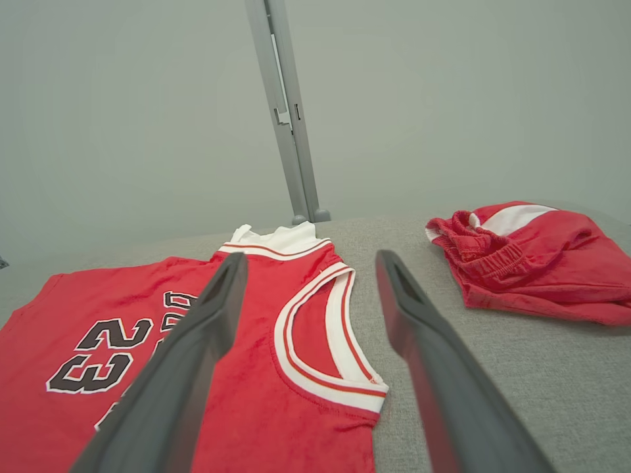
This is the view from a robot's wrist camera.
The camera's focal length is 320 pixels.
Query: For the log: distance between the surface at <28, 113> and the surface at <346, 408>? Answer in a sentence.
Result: In the real scene, the surface at <28, 113> and the surface at <346, 408> are separated by 0.942 m, point to point.
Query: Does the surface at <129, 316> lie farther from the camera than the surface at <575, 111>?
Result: No.
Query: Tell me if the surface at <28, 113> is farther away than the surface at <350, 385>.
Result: Yes.
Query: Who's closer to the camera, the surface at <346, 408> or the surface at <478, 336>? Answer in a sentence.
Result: In this photo, of the surface at <346, 408> and the surface at <478, 336>, the one closer to the camera is the surface at <346, 408>.
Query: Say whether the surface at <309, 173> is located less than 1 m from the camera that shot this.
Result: Yes.
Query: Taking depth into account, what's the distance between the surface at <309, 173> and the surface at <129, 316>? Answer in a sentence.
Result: The distance separating the surface at <309, 173> and the surface at <129, 316> is roughly 0.525 m.
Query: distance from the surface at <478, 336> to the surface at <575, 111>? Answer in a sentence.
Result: The segment joining the surface at <478, 336> and the surface at <575, 111> has a length of 0.690 m.
